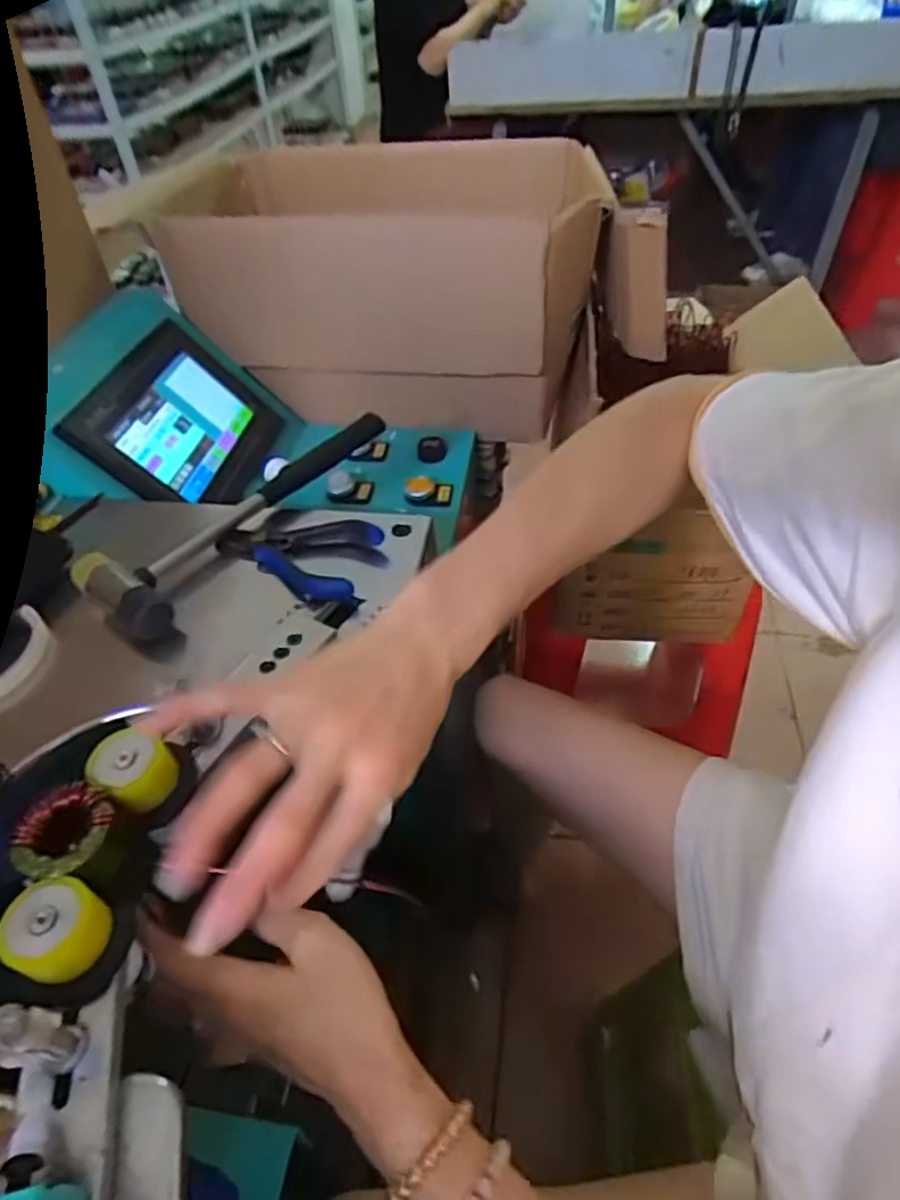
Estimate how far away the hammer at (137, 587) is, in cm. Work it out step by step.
Edges: (73, 584), (386, 426)
Physical size across the view: about 26.0 cm
Apparent size = sqrt((386 - 73)^2 + (584 - 426)^2) = 351 px
Focal length: about 670 px
Depth = focal length * physical size / apparent size = 670 * 26.0 / 351 = 49.6 cm
